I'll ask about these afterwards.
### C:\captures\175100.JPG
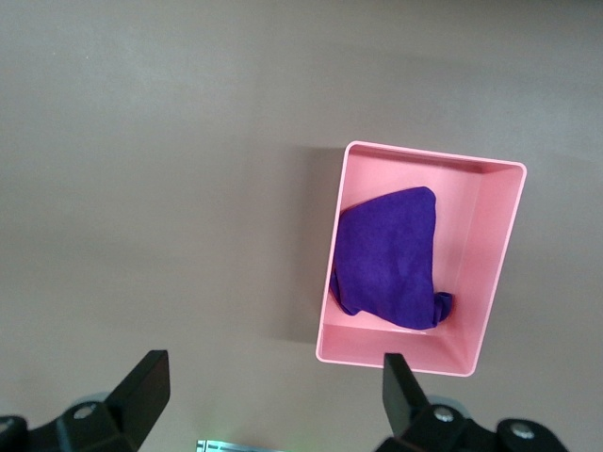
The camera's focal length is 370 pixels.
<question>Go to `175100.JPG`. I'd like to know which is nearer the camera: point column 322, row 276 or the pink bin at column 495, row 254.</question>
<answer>The pink bin at column 495, row 254</answer>
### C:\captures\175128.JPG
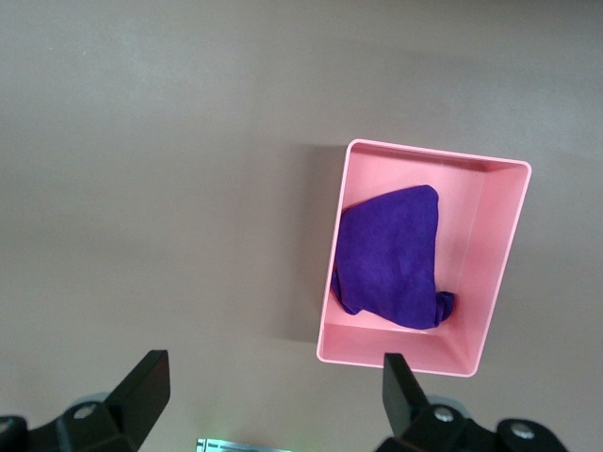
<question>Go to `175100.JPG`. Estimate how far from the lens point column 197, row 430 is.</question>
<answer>~68.5 cm</answer>
